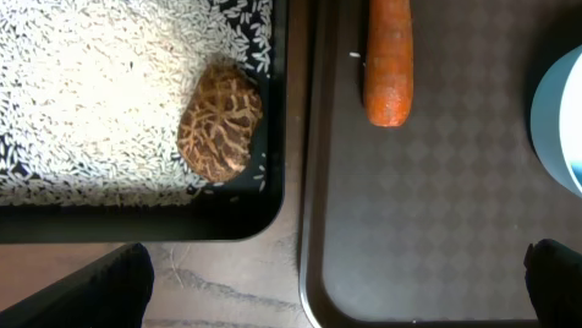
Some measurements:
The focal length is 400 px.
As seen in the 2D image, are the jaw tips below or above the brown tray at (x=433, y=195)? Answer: below
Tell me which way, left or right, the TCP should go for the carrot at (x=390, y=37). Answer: right
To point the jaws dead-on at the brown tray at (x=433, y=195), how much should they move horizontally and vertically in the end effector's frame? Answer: 60 millimeters right and 83 millimeters down
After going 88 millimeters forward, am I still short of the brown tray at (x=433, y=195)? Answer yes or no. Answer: yes
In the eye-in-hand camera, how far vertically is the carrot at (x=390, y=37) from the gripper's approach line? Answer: 16 millimeters up
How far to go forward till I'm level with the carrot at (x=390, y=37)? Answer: 152 millimeters
